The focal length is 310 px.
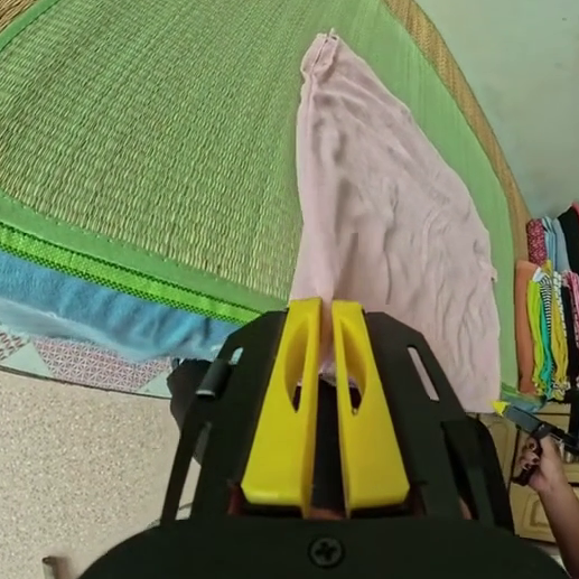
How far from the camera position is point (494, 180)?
3.846ft

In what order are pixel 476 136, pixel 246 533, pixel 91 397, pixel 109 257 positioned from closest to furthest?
pixel 246 533 < pixel 109 257 < pixel 91 397 < pixel 476 136

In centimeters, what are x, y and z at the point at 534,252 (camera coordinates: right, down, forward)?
(146.7, -25.2, 153.8)

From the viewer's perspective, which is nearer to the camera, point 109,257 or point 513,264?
point 109,257

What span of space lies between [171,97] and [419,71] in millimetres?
821

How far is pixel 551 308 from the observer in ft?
3.295

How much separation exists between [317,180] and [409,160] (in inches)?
12.39

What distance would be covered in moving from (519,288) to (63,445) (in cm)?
175.9

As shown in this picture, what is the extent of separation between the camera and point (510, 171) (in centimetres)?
153.8

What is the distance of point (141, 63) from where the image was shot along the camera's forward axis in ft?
0.845

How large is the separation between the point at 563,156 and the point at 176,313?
2190 mm

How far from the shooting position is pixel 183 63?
0.289m

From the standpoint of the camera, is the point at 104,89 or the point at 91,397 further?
the point at 91,397

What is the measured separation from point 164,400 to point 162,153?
871 mm

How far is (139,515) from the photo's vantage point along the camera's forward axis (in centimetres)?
80.0

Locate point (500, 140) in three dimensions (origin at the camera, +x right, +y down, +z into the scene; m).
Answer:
(1.169, -0.881, 1.439)

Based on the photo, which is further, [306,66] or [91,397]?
[91,397]

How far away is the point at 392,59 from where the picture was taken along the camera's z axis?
2.114ft

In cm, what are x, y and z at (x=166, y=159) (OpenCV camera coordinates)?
(-11.5, -11.9, 27.0)

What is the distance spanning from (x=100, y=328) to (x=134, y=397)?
29.11 inches

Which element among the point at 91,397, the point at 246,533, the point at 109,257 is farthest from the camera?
the point at 91,397

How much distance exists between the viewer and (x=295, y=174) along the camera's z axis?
377 millimetres

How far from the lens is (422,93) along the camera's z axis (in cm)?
73.8
